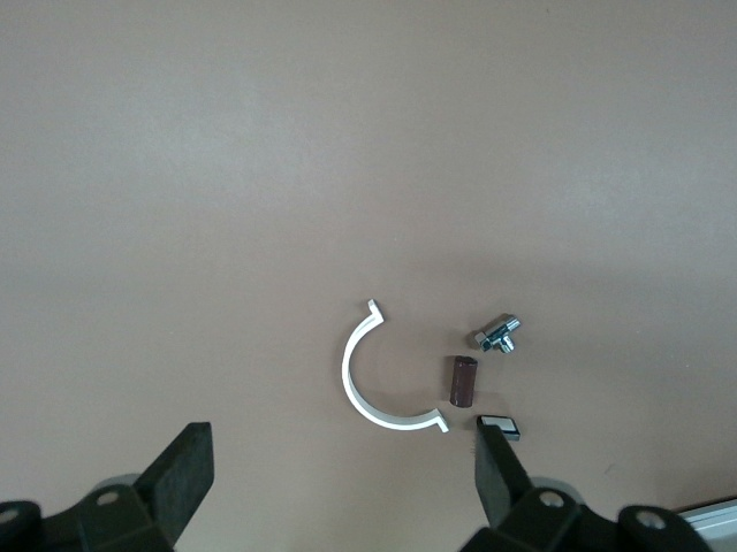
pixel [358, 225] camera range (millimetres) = 560
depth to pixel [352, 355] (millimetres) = 590
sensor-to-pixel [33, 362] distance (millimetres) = 591
